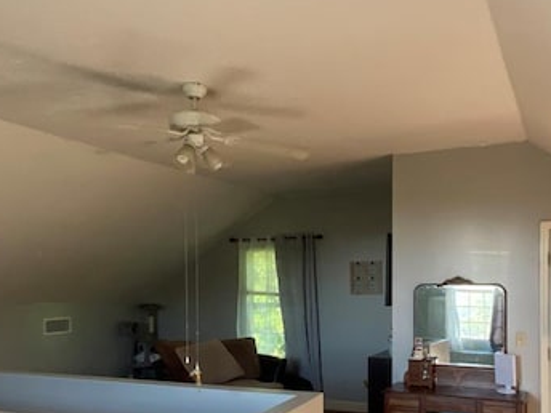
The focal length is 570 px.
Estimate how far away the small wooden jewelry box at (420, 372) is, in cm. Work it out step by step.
Edges: (424, 357), (424, 389)
Physical size ≈ 24.1 cm
Apparent size = 389 - 357 = 32 px
Distance = focal length × physical size / apparent size = 570 × 24.1 / 32 = 429.3 cm
